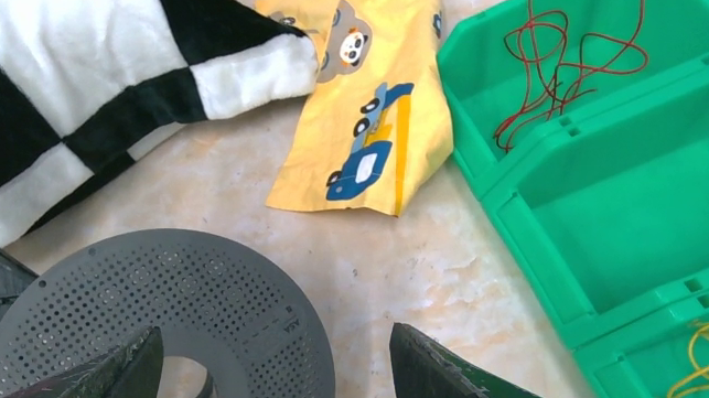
Tell me whether the jaws would still fall short of the perforated flange once pushed 6.5 centimeters along their axis. Return a boolean.
Answer:
True
How much left-right adjustment before the fingers are lined up with the perforated flange in cm?
Answer:
Left 5.7 centimeters
If the gripper were to line up with the green compartment bin at x=620, y=213, would it shift left or right?
Answer:
Right
